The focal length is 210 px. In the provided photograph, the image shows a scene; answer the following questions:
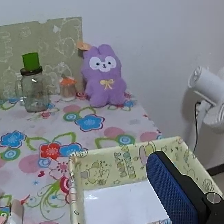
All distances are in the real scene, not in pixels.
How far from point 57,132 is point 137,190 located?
0.934 feet

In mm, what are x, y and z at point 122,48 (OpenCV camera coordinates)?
(46, -231, 763)

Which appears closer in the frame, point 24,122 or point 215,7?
point 24,122

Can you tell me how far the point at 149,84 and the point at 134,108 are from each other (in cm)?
22.5

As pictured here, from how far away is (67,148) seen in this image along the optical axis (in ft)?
1.601

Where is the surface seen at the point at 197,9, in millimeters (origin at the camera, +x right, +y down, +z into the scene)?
(380, -405, 757)

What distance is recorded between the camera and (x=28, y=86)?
0.605 m

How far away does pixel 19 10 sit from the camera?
609 millimetres

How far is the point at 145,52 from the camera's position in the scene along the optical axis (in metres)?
0.790

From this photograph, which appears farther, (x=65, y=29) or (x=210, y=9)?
(x=210, y=9)

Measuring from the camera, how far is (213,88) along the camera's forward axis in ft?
2.374

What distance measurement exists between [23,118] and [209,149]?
1.034 metres

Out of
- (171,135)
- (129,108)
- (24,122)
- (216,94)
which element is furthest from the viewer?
(171,135)

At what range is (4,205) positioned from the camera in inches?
12.66

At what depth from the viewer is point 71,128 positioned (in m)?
0.565

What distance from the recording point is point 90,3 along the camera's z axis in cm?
66.0

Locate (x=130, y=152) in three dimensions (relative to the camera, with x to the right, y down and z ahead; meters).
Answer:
(0.032, 0.065, 0.341)

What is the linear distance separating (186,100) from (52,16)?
0.679m

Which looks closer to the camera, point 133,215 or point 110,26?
point 133,215

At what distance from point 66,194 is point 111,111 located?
339 millimetres

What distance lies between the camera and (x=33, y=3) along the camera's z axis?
611 millimetres

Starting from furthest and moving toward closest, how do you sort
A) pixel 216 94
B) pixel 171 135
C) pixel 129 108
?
pixel 171 135 → pixel 216 94 → pixel 129 108

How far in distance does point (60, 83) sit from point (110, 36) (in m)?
0.248
